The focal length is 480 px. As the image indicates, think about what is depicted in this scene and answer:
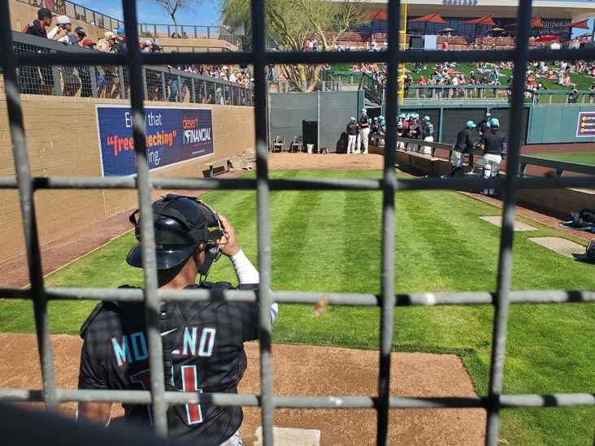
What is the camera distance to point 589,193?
9445 millimetres

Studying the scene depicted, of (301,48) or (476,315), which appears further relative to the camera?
(301,48)

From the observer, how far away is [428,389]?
404cm

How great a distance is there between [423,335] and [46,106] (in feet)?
24.4

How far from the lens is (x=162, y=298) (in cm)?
131

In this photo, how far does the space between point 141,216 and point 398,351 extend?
390cm

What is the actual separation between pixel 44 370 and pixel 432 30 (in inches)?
2421

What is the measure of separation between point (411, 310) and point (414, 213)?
18.4ft

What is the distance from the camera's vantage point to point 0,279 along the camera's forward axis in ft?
21.7

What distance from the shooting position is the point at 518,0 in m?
1.13

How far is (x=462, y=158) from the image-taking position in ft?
46.3

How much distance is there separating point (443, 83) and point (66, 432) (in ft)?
122

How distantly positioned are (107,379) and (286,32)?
3220 cm

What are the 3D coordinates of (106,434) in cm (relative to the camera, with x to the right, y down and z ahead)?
(-19, 21, 48)

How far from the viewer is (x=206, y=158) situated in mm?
17172

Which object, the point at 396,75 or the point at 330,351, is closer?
the point at 396,75

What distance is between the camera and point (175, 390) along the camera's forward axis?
2150mm

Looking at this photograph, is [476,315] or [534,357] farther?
[476,315]

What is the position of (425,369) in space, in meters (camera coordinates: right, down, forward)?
(1.17, 1.34, 4.36)

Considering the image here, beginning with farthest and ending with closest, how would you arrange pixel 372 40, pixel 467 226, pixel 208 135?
pixel 372 40 > pixel 208 135 > pixel 467 226

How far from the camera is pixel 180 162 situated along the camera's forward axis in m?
14.3

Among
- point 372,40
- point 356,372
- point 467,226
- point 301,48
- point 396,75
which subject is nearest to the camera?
point 396,75

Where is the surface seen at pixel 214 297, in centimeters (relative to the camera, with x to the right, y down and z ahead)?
(-22, 20, 125)
